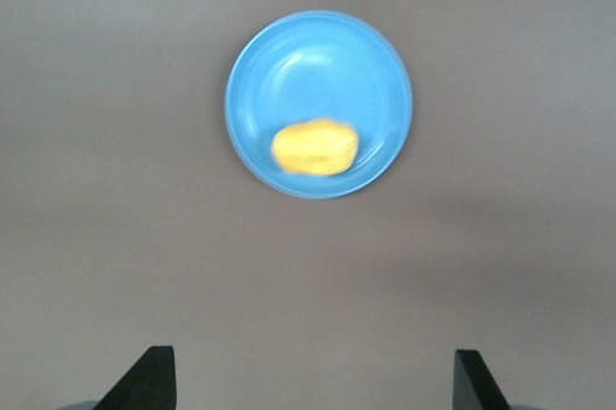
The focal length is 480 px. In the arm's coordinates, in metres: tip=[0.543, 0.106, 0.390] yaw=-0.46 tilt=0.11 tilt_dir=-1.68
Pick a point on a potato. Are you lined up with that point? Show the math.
Potato: at (320, 146)
Where the gripper would land: (324, 172)
Gap right in the image ≈ -0.003 m
Gap up in the image ≈ 0.027 m
Image right, in the arm's axes = (cos(yaw), sin(yaw)) = (cos(-0.46), sin(-0.46)) = (0.896, -0.444)
Image up, in the arm's axes = (-sin(yaw), cos(yaw)) = (0.444, 0.896)
Move = gap right * image right + gap up * image up = -0.003 * (0.896, -0.444) + 0.027 * (0.444, 0.896) = (0.009, 0.026) m
Goal = tip + move = (0.543, 0.106) + (0.009, 0.026) = (0.552, 0.132) m
Length of the move = sqrt(0.009^2 + 0.026^2) = 0.028 m
Lined up (within 0.02 m)? 0.028 >= 0.02, so no
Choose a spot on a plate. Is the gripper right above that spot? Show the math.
Plate: at (318, 64)
Where the gripper would land: (324, 172)
Gap right in the image ≈ -0.004 m
Gap up in the image ≈ 0.112 m
Image right, in the arm's axes = (cos(yaw), sin(yaw)) = (cos(-0.46), sin(-0.46)) = (0.896, -0.444)
Image up, in the arm's axes = (-sin(yaw), cos(yaw)) = (0.444, 0.896)
Move = gap right * image right + gap up * image up = -0.004 * (0.896, -0.444) + 0.112 * (0.444, 0.896) = (0.046, 0.102) m
Goal = tip + move = (0.543, 0.106) + (0.046, 0.102) = (0.589, 0.208) m
Length of the move = sqrt(0.046^2 + 0.102^2) = 0.112 m
Lined up (within 0.02 m)? 0.112 >= 0.02, so no
